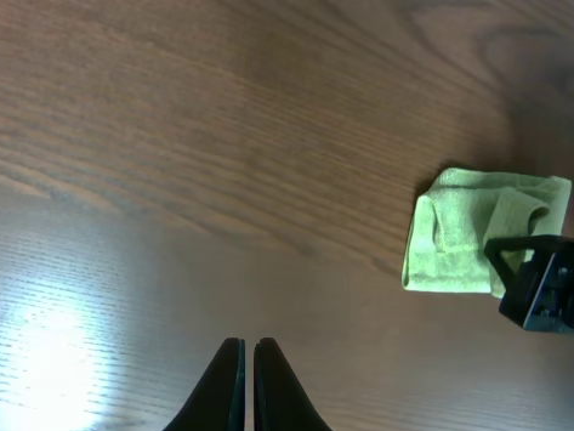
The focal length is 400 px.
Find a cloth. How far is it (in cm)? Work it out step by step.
Pixel: (477, 207)
Edge pixels: (481, 292), (491, 173)
Span in pixels = √((491 − 481)² + (292 − 173)²) = 119 px
Actual span ≈ 12.5 cm
Distance = focal length × actual span / span in pixels = 400 × 12.5 / 119 = 42.0 cm
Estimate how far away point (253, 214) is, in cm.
35.9
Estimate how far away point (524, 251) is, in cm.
33.7
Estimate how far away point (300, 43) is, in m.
0.351
